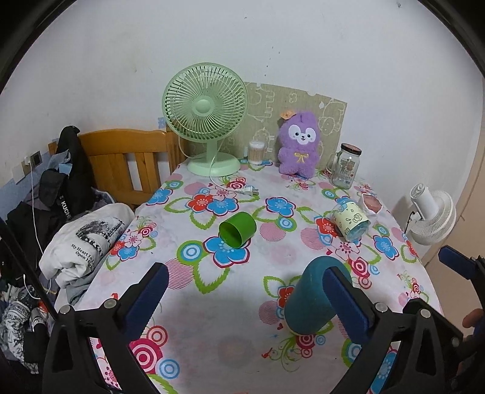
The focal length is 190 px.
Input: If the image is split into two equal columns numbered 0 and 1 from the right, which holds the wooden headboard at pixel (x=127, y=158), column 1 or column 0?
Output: Column 1.
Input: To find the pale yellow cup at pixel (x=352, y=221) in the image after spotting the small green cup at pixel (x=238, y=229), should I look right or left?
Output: Right.
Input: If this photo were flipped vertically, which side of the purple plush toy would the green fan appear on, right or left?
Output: Left.
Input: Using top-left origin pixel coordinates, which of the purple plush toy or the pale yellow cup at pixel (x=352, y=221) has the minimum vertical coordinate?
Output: The purple plush toy.
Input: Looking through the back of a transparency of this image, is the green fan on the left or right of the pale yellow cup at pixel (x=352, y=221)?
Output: Right.
